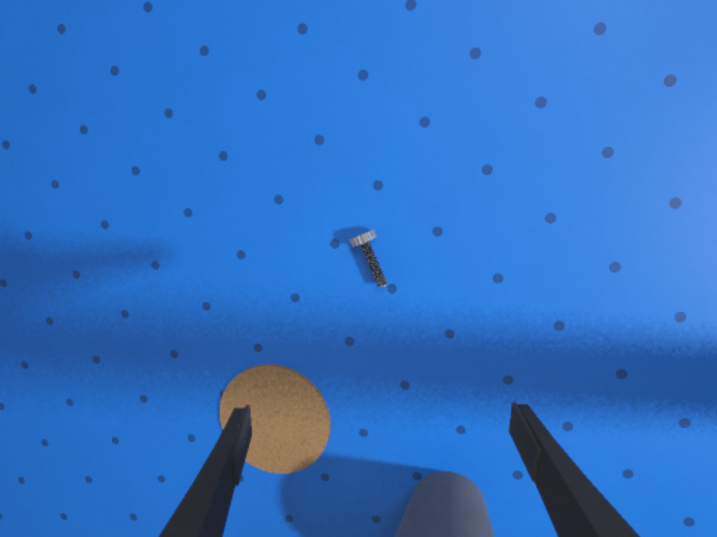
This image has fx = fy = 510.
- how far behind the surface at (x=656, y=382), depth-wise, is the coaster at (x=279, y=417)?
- 5.9 cm.
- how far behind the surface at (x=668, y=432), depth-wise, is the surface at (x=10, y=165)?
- 6.7 cm.
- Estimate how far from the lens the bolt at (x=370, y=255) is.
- 35.0 cm.
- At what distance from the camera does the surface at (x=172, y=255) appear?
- 39.5 cm.
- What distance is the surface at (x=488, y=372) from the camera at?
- 36.1 cm.
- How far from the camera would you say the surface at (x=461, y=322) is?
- 35.8 cm.
